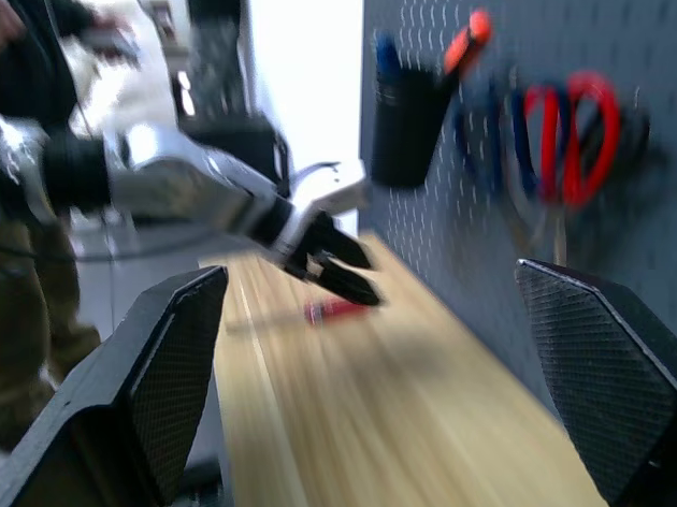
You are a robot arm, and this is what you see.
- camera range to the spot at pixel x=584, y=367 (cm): 8
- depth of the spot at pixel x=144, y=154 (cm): 31
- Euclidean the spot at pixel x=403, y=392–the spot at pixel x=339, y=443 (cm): 9
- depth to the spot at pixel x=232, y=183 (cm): 35
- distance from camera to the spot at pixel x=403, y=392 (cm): 43
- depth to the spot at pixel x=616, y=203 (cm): 30
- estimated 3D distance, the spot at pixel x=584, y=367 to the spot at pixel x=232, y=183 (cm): 31
